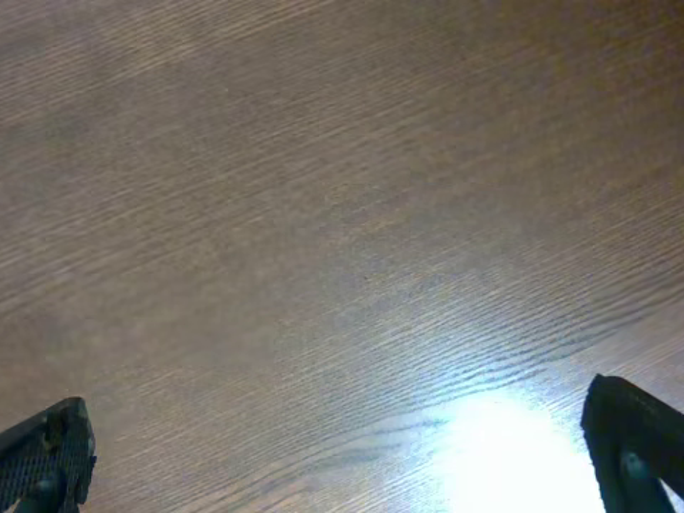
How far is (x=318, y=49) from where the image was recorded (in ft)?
0.94

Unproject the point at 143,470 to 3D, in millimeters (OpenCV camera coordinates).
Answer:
(-119, 128, 268)

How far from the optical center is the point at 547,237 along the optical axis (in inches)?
12.58

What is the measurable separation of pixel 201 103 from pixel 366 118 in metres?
0.10

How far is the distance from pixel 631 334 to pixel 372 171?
0.22m

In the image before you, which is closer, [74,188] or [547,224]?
[74,188]

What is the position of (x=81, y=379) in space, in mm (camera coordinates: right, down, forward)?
(-152, 72, 261)

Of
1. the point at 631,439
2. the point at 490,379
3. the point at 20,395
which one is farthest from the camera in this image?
the point at 490,379

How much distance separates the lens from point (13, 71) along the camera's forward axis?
252 mm

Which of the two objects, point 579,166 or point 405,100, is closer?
point 405,100

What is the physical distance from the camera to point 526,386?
317mm

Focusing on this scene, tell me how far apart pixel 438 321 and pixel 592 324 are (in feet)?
0.37

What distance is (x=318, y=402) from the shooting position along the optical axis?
0.948 ft

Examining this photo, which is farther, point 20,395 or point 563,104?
point 563,104

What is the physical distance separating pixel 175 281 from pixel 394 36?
0.677 ft

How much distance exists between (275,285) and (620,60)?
28.4 centimetres

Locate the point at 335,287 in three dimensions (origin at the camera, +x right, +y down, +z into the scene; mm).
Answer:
(-4, 19, 290)

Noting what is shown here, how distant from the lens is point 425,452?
0.30 meters

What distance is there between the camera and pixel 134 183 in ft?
0.87

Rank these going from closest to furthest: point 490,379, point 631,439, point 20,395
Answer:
1. point 631,439
2. point 20,395
3. point 490,379

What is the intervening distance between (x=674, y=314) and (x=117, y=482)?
38.8cm

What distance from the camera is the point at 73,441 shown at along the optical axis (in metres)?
0.08

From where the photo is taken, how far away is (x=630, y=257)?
0.33m
